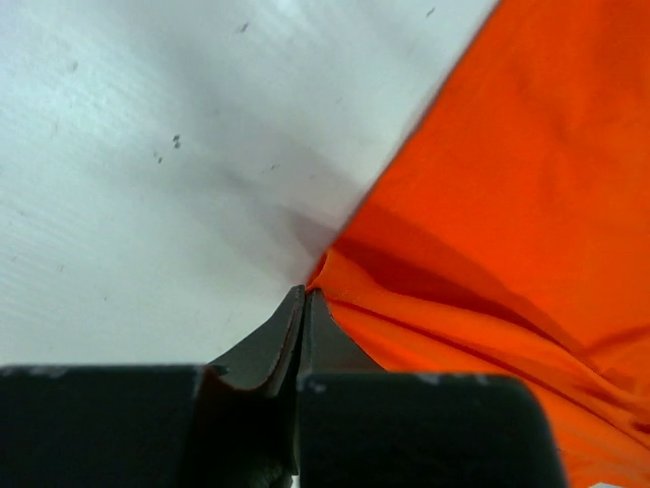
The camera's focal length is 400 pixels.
Along the camera's viewing axis, the spot at pixel (x=618, y=301) is 27.8 cm out.
As the crow flies, the spot at pixel (x=88, y=40) to the spot at pixel (x=446, y=159) is 15.7 cm.
As for the spot at pixel (x=258, y=312) and the spot at pixel (x=336, y=195), the farther away is the spot at pixel (x=258, y=312).
Relative to the camera, the spot at pixel (x=503, y=201) sits at a depth of 21.8 cm.
The distance from the spot at pixel (x=258, y=312) to the spot at pixel (x=498, y=338) is 15.5 cm.
